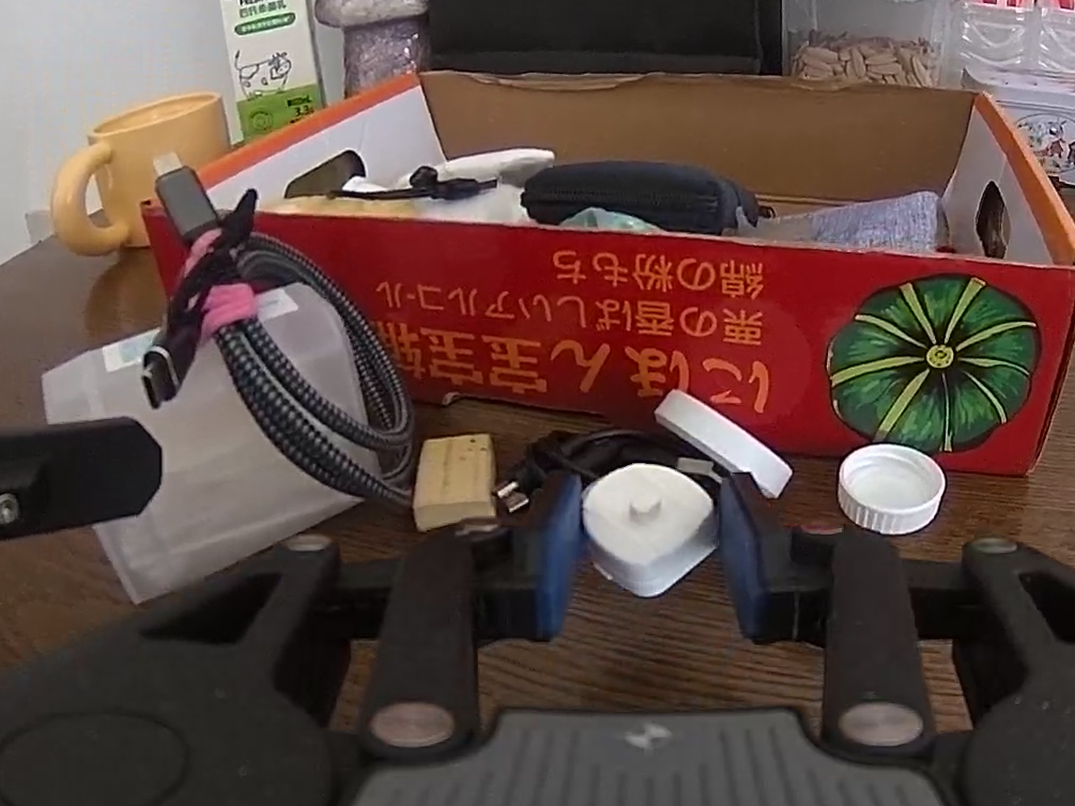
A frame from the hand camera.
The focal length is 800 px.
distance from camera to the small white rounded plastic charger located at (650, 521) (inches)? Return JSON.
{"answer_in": 5.1}
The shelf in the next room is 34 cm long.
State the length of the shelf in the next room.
The shelf in the next room is 34 cm long.
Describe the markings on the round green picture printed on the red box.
It has yellow lines radiating from its center across the dark green surface.
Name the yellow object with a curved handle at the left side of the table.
A mug
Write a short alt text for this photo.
A gripper reaches toward a small white object on a wooden table, in front of an open red cardboard box.
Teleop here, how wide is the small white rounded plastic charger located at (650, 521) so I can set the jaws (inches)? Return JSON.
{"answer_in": 0.9}
